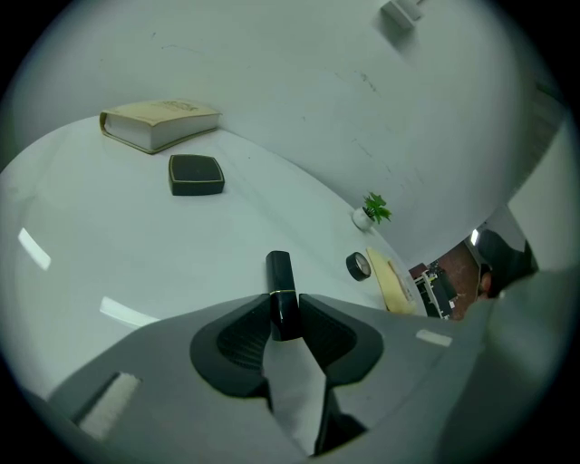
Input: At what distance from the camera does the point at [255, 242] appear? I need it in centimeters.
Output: 15.2 centimeters
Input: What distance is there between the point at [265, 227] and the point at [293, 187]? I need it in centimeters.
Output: 15.1 centimeters
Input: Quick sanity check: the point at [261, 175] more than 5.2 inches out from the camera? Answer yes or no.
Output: Yes
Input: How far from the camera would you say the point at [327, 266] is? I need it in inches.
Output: 7.6 inches
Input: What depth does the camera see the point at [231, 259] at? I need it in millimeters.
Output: 125 millimeters
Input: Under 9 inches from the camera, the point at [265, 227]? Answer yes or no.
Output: Yes
